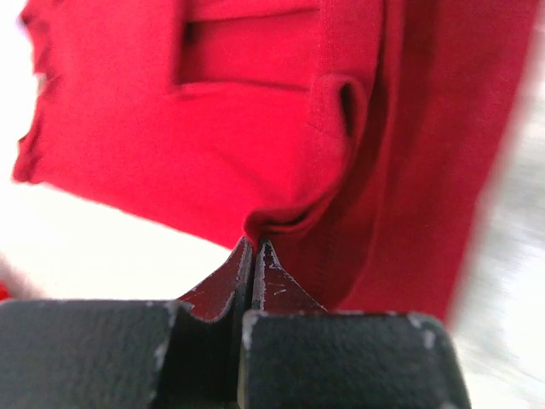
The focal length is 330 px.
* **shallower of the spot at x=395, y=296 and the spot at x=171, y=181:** the spot at x=395, y=296
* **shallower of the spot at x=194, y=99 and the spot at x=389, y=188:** the spot at x=389, y=188
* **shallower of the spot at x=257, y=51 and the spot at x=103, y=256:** the spot at x=257, y=51
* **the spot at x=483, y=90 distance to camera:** 6.5 in
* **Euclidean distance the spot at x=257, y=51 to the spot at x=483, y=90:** 5.6 in
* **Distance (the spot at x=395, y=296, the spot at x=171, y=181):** 7.4 in
